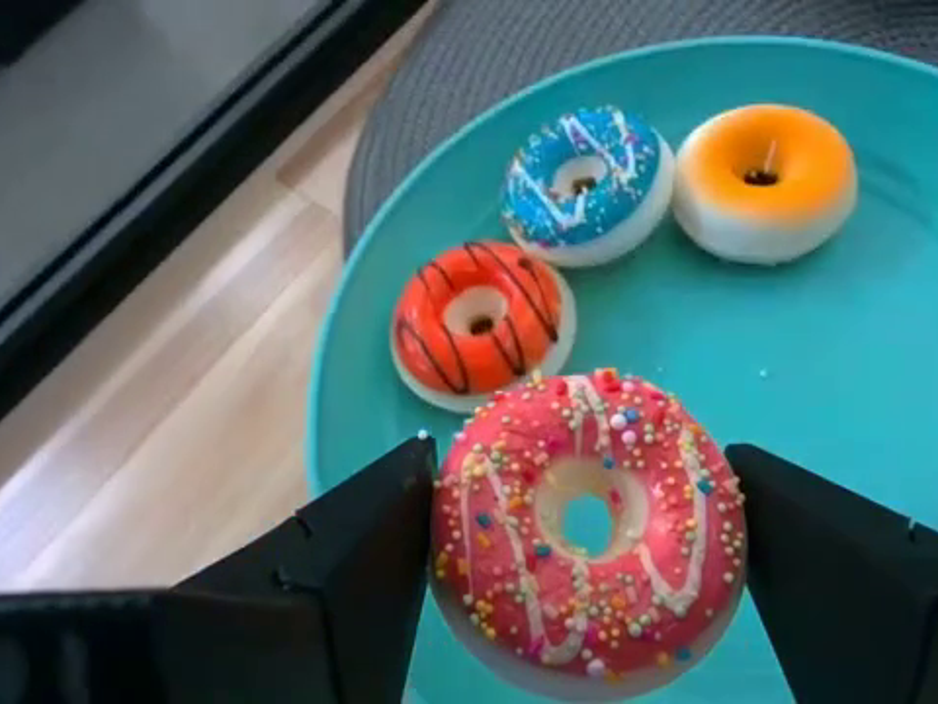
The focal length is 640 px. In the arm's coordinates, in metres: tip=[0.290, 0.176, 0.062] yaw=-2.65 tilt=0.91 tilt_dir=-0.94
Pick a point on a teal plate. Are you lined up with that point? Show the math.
Teal plate: at (923, 360)
Spot straight below the gripper: (590, 467)
Gap right in the picture ≈ 0.080 m
Gap up in the picture ≈ 0.040 m
Picture right, in the arm's axes = (cos(yaw), sin(yaw)) = (cos(-2.65), sin(-2.65)) = (-0.882, -0.472)
Picture up, in the arm's axes = (-sin(yaw), cos(yaw)) = (0.472, -0.882)
Move = gap right × picture right + gap up × picture up = 0.080 × (-0.882, -0.472) + 0.040 × (0.472, -0.882) = (-0.052, -0.073) m
New position = tip + move = (0.290, 0.176) + (-0.052, -0.073) = (0.238, 0.103) m
Length of the move = √((-0.052)² + (-0.073)²) = 0.090 m
Lined up (within 0.02 m)? 0.090 ≥ 0.02, so no
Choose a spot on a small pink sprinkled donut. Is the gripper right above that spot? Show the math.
Small pink sprinkled donut: at (589, 626)
Spot straight below the gripper: (590, 467)
Gap right in the picture ≈ 0.000 m
Gap up in the picture ≈ -0.028 m
Picture right, in the arm's axes = (cos(yaw), sin(yaw)) = (cos(-2.65), sin(-2.65)) = (-0.882, -0.472)
Picture up, in the arm's axes = (-sin(yaw), cos(yaw)) = (0.472, -0.882)
Move = gap right × picture right + gap up × picture up = 0.000 × (-0.882, -0.472) + (-0.028) × (0.472, -0.882) = (-0.013, 0.025) m
New position = tip + move = (0.290, 0.176) + (-0.013, 0.025) = (0.277, 0.201) m
Length of the move = √((-0.013)² + 0.025²) = 0.028 m
Lined up (within 0.02 m)? 0.028 ≥ 0.02, so no
